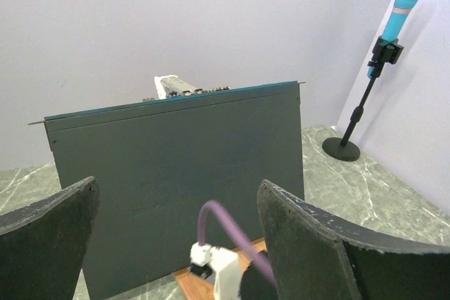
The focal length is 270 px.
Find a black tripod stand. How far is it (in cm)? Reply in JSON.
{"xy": [339, 148], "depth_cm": 82.7}
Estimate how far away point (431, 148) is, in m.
0.698
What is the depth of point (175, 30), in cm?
62.8
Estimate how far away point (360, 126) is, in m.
0.885
